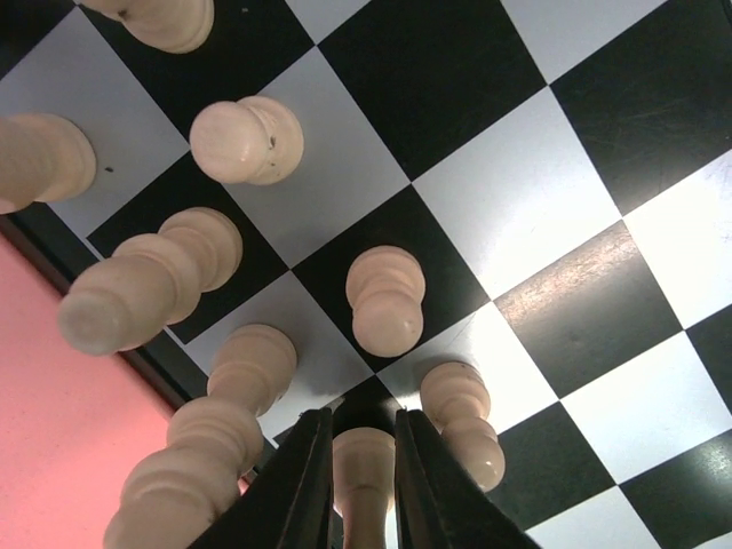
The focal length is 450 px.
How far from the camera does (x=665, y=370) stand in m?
0.104

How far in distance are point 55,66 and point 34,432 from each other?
0.103 meters

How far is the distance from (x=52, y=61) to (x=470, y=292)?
96 millimetres

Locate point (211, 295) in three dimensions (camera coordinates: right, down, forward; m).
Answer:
(-0.034, 0.004, 0.100)

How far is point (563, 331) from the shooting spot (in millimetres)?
101

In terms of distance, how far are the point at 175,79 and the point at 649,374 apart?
12.2 cm

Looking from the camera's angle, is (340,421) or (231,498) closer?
(231,498)

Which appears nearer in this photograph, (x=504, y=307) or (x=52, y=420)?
(x=504, y=307)

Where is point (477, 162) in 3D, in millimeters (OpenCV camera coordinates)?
(23, -23, 90)

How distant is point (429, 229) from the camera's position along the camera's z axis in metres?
0.094

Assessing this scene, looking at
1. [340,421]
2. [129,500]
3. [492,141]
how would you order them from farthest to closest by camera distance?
[340,421], [492,141], [129,500]

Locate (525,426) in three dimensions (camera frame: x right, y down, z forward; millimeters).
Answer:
(40, 37, 109)

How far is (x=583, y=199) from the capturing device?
91 mm

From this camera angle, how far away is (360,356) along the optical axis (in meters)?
0.104

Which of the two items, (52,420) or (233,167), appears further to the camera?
(52,420)

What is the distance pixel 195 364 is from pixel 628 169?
10.4 centimetres

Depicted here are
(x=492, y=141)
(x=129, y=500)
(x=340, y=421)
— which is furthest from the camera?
(x=340, y=421)

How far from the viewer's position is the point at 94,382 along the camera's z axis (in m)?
0.123

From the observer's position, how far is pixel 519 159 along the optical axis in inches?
3.51

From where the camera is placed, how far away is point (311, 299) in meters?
0.100

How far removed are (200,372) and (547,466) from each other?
0.090 m

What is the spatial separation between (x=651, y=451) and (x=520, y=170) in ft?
0.260

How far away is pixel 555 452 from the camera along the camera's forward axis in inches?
4.39
